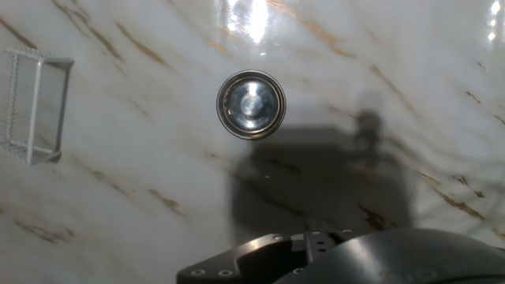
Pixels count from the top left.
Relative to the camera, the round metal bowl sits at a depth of 16.2 inches.
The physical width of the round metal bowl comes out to 3.1 inches.
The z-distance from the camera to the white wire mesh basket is 16.1 inches.
